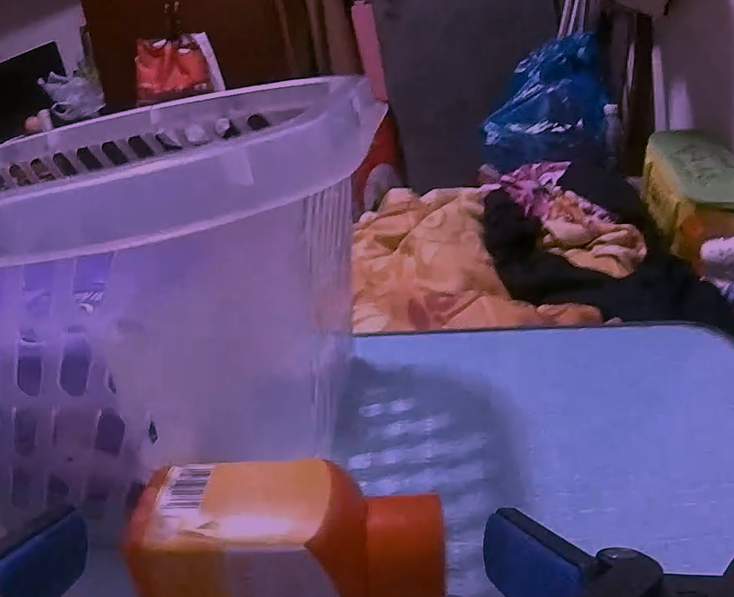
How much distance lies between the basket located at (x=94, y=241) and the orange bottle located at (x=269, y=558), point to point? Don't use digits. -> Eight centimetres
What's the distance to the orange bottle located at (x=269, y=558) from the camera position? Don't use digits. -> Thirteen centimetres
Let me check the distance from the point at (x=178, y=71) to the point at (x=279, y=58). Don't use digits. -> Thirty-eight centimetres
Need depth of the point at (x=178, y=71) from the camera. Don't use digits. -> Two hundred nineteen centimetres
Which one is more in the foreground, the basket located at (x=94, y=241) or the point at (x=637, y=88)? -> The basket located at (x=94, y=241)
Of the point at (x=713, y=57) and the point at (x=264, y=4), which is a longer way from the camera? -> The point at (x=264, y=4)
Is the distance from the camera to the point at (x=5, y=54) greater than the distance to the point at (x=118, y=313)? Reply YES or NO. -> YES
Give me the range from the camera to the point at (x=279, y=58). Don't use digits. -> Two hundred twenty-two centimetres
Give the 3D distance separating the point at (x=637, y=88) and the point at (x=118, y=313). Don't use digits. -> One hundred fifty-two centimetres
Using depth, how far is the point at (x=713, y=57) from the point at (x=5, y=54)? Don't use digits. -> Three hundred sixteen centimetres
